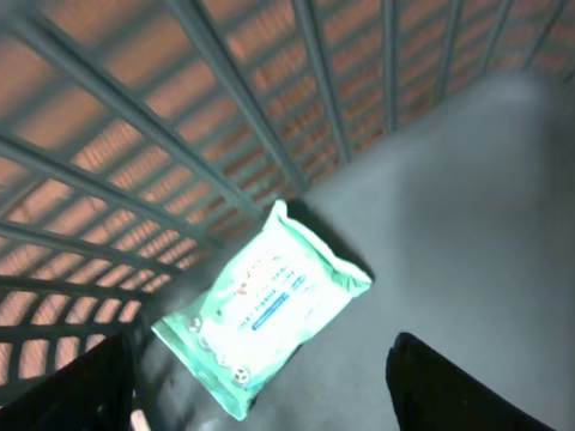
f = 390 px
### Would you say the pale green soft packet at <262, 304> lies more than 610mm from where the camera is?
Nope.

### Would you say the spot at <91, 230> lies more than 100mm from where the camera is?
Yep.

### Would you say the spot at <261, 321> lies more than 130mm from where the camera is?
Yep.

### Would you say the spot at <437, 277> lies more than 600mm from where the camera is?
Nope.

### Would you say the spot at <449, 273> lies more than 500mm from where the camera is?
Nope.

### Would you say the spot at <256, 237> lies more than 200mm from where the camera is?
Yep.

